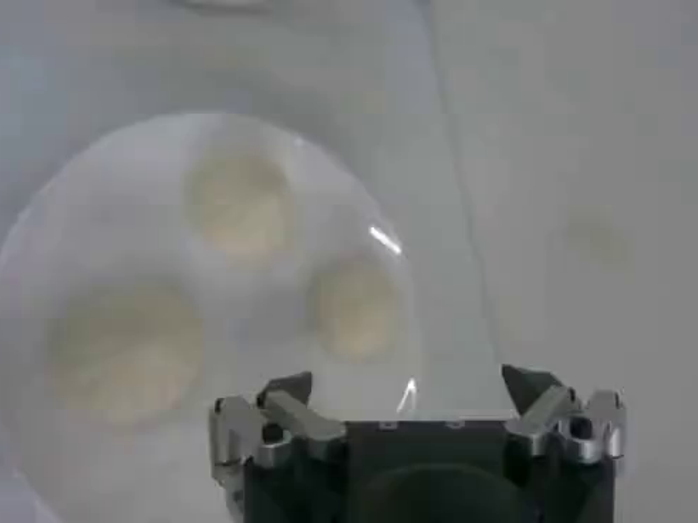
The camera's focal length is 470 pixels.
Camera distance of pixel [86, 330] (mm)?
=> ~287mm
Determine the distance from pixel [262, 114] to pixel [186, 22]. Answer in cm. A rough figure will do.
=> ~9cm
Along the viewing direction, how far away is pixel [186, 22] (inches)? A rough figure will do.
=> ~15in
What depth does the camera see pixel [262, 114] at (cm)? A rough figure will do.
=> ~40cm
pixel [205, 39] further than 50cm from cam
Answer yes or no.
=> no
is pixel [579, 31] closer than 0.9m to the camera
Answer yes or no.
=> yes
